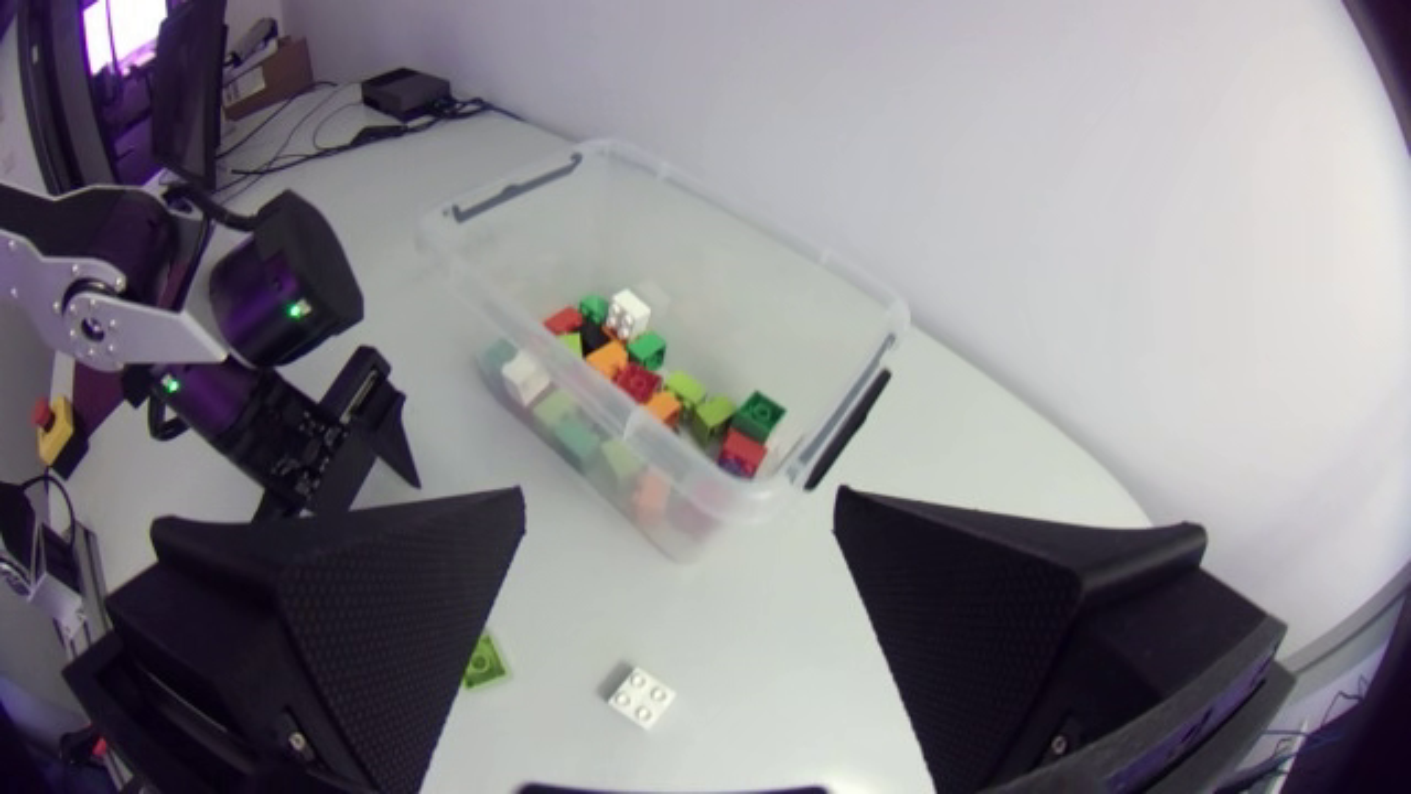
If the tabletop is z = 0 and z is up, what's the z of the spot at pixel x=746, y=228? 163 mm
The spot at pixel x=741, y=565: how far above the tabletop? 0 mm
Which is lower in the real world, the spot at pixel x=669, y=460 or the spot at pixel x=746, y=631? the spot at pixel x=746, y=631
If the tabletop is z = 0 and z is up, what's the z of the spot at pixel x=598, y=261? 67 mm
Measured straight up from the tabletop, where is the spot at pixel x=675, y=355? 17 mm
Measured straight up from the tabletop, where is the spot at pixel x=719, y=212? 164 mm
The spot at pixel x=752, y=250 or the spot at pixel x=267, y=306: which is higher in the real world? the spot at pixel x=267, y=306
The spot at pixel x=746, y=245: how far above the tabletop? 151 mm
